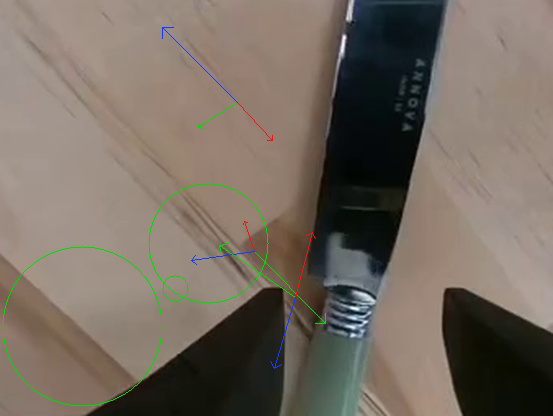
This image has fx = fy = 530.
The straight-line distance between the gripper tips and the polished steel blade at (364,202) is 2.2 centimeters.
